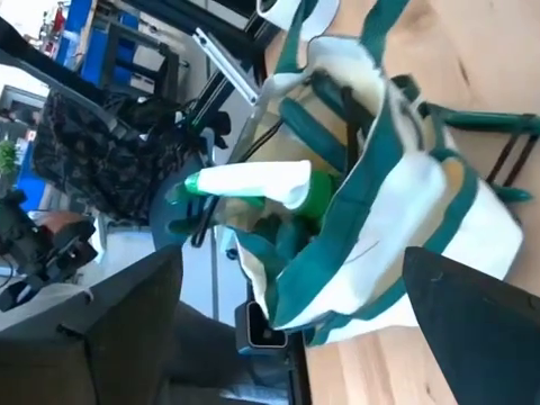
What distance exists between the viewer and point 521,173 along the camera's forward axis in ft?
0.760

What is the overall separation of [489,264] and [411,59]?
210mm

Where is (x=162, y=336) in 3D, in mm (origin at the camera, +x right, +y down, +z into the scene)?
(-27, 34, 92)

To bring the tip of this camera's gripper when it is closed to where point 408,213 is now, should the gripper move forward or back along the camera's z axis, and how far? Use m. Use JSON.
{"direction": "forward", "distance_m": 0.051}

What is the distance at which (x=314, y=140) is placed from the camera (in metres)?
0.218

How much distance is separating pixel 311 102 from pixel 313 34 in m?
0.271

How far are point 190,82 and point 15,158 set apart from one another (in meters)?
1.689

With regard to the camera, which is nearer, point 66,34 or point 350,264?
point 350,264

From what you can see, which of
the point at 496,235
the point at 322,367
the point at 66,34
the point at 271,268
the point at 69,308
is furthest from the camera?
the point at 66,34

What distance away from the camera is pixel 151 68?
366.8 cm

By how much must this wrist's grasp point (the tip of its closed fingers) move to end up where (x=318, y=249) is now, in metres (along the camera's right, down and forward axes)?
(0.014, 0.004, 0.059)

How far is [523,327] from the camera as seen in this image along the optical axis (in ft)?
0.215

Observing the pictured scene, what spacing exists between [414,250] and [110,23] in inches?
155.27

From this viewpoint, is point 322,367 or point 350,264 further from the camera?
point 322,367

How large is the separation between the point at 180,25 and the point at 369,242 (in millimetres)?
488

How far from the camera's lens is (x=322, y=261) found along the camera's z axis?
171mm

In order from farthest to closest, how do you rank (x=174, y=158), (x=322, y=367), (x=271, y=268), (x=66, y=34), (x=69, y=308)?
1. (x=66, y=34)
2. (x=174, y=158)
3. (x=322, y=367)
4. (x=271, y=268)
5. (x=69, y=308)

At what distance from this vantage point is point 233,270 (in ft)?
6.966

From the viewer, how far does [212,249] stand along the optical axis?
96.16 inches

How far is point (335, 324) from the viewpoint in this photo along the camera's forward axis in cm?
20.5

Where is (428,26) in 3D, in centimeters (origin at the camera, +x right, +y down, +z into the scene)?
(13.8, -15.4, 31.9)

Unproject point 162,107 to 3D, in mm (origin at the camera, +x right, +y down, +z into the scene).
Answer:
(-212, -187, 712)

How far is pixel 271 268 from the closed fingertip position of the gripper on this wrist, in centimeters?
12.4

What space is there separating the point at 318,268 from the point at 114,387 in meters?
0.118

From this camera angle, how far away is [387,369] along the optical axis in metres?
0.278

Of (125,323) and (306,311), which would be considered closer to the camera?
(125,323)

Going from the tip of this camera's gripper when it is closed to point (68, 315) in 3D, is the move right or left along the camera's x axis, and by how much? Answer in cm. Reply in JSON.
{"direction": "left", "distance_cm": 4.4}
